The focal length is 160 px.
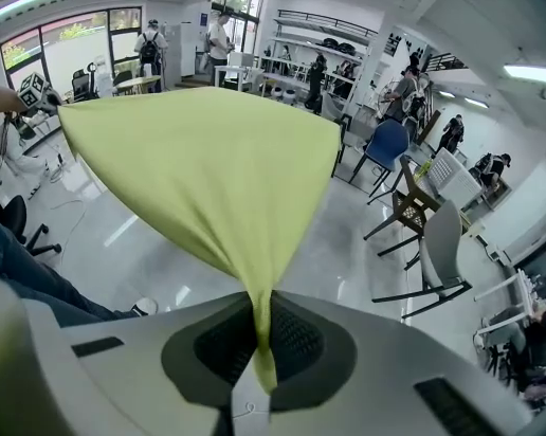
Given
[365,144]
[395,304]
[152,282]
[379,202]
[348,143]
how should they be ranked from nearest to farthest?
1. [152,282]
2. [395,304]
3. [348,143]
4. [379,202]
5. [365,144]

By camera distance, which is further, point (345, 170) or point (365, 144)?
point (365, 144)

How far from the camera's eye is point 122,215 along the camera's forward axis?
1205 millimetres

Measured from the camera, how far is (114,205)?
1.24m

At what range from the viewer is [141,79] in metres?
1.41

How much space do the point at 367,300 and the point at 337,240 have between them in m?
0.64

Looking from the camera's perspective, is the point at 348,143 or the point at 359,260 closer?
the point at 359,260

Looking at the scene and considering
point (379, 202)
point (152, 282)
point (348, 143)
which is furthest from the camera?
point (379, 202)

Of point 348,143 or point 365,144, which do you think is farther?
point 365,144

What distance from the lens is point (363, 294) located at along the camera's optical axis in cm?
129.3

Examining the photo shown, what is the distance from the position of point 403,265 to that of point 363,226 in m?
0.67

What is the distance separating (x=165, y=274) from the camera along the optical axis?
1.03 m

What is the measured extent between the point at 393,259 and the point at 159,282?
227.9cm

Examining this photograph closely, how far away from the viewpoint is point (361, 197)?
213.9 cm

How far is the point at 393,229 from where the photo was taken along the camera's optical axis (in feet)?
6.24

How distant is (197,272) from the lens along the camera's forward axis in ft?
3.63

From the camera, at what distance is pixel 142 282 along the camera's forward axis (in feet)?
3.11

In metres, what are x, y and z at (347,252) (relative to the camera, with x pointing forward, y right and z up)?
(1.538, 0.747, -0.346)

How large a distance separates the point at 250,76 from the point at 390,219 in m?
3.72

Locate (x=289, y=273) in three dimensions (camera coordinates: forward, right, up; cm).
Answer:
(130.2, 13.8, -46.0)

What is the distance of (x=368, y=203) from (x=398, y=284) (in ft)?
3.63

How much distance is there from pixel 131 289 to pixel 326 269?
5.214 ft

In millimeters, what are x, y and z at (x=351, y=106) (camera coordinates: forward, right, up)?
(3302, 1988, 2732)
